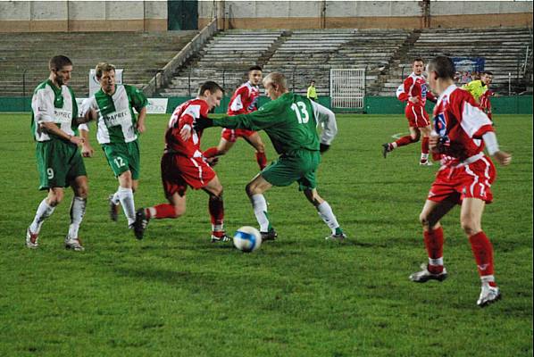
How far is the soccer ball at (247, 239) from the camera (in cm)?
1410.2
